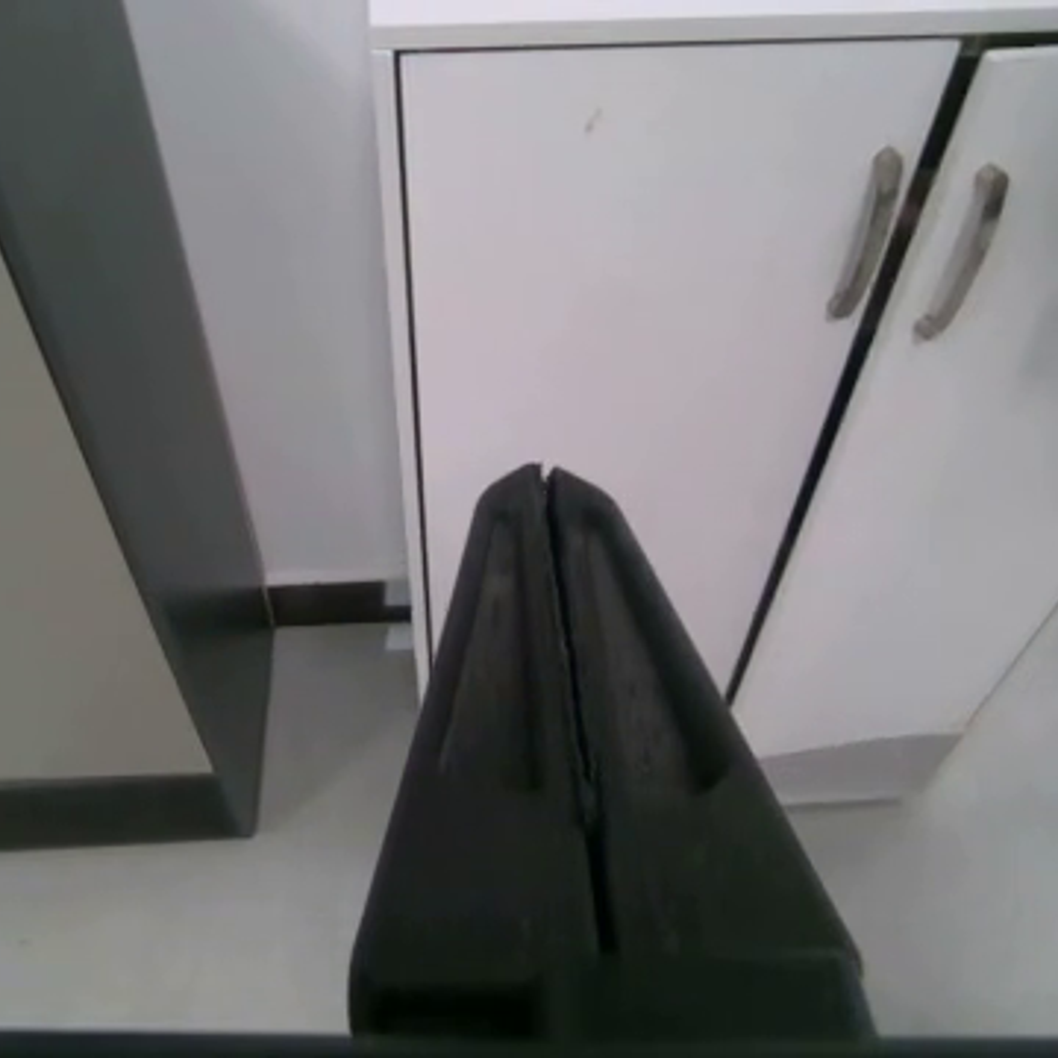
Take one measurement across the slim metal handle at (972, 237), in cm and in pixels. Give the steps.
Real size ≈ 9.7 cm
Opposite edges: (932, 335), (1001, 170)
Size in pixels = √((1001 - 932)² + (335 - 170)²) = 179 px
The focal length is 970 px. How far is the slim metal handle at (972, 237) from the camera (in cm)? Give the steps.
Distance = focal length · real size / size in pixels = 970 · 9.7 / 179 = 52.6 cm
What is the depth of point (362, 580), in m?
1.169
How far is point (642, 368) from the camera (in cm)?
56.8
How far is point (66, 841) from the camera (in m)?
1.018
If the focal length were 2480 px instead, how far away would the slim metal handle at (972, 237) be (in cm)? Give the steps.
Distance = focal length · real size / size in pixels = 2480 · 9.7 / 179 = 134.4 cm
